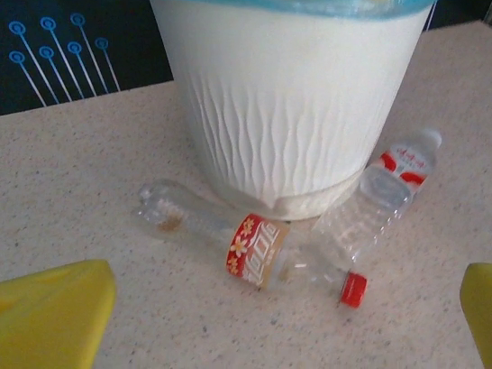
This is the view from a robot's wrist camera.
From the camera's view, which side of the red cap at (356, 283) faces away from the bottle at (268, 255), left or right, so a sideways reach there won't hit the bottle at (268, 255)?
right

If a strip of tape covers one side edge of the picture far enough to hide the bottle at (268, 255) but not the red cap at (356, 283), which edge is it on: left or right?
left

